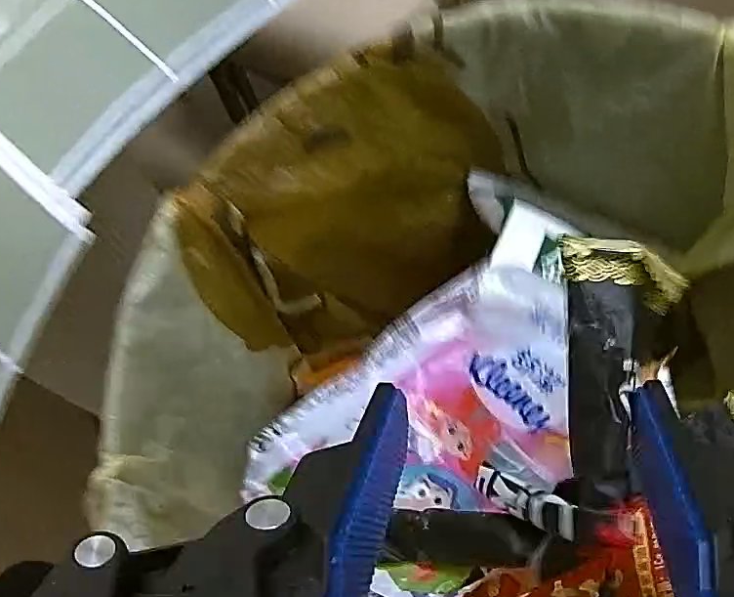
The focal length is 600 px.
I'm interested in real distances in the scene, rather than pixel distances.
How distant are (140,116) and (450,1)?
2.112 feet

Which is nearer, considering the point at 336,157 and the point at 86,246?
the point at 86,246

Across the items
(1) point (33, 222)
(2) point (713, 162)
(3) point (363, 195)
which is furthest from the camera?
(3) point (363, 195)

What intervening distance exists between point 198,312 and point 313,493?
0.092m

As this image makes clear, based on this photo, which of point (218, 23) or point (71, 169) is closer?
point (71, 169)

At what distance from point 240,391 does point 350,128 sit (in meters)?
0.086

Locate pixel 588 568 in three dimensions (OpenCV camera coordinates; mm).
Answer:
(53, 71, 137)

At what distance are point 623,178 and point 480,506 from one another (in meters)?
0.118

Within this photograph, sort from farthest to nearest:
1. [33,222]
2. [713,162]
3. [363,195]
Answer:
[363,195]
[713,162]
[33,222]

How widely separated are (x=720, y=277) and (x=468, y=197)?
0.097 meters

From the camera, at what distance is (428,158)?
201 millimetres

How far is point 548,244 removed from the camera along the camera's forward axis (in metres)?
0.199

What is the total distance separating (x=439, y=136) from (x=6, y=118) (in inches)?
5.48

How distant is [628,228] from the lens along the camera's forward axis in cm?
20.4

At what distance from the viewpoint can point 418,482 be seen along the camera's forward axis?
0.162 meters

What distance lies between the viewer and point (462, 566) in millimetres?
146

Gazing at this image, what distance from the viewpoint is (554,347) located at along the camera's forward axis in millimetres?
163

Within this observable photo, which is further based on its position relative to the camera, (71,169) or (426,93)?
(426,93)

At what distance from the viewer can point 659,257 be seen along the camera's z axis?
0.197 m

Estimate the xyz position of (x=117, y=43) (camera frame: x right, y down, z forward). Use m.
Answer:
(-0.079, -0.072, 0.160)

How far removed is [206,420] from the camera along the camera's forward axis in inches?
6.40

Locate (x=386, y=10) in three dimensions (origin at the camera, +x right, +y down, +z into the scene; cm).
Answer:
(1.0, -33.0, 64.4)

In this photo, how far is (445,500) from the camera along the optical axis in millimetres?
158
